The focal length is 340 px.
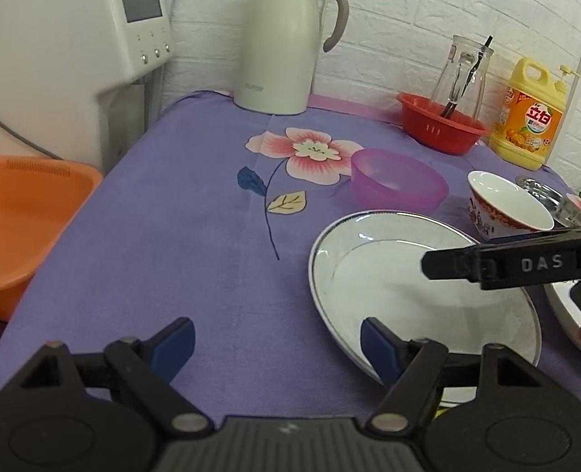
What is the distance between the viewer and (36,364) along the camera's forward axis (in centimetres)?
6.9

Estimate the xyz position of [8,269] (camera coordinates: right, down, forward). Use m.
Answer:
(-0.421, 0.048, 0.378)

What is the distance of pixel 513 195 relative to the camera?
341mm

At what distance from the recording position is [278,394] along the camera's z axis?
0.164 m

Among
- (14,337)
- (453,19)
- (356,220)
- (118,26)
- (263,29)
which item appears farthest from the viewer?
(453,19)

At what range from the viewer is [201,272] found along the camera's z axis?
0.736 feet

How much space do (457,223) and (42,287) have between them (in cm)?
38.4

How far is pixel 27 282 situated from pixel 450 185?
52.1 cm

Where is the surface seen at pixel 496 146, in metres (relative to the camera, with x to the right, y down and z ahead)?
(0.437, -0.193, 0.614)

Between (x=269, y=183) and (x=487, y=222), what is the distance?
0.221 metres

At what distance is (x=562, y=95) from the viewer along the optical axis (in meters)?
0.509

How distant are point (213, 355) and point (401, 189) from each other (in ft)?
0.874

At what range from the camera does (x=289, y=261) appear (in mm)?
248

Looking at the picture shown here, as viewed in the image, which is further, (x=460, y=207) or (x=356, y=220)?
(x=460, y=207)

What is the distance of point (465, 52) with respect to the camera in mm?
446

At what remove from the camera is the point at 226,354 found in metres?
0.178

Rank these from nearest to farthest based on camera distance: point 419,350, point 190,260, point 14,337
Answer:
point 419,350, point 14,337, point 190,260

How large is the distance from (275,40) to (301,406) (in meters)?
0.489

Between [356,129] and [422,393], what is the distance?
0.511 m

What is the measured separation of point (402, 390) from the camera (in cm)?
7.1

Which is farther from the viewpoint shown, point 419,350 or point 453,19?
point 453,19

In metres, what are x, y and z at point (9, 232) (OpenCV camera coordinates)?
(-0.478, -0.008, 0.433)
